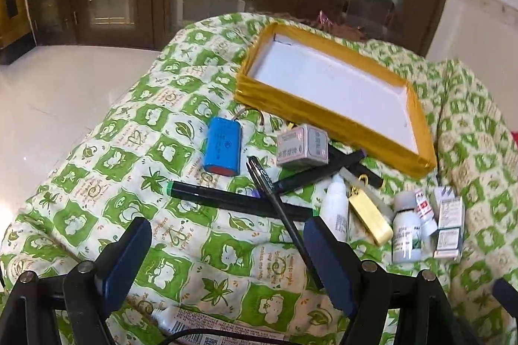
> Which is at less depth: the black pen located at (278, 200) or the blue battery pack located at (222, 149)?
The black pen, it seems.
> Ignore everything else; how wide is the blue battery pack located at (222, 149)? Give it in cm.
3.9 centimetres or so.
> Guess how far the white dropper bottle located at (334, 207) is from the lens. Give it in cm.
Close to 20.0 centimetres.
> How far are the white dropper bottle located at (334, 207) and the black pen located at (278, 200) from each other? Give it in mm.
Just about 58 millimetres.
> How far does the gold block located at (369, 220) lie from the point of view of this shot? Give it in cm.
About 18.2 centimetres from the camera.
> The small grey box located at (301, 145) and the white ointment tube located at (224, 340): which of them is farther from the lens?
the small grey box
